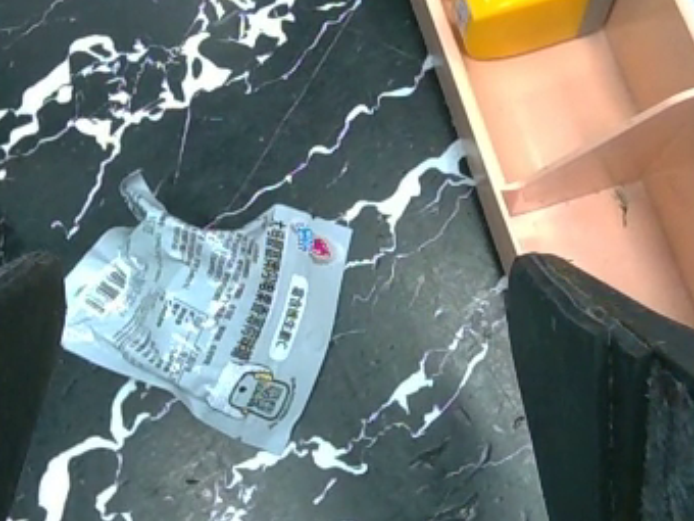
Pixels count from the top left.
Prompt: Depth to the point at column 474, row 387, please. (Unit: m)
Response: about 0.301 m

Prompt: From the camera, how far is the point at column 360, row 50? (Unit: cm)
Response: about 33.0 cm

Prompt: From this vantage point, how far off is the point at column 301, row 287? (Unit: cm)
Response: about 29.9 cm

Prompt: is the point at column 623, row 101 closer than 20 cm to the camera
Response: nope

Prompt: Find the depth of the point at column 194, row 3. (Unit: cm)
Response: about 34.2 cm

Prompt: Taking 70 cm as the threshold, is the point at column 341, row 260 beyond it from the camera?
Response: nope

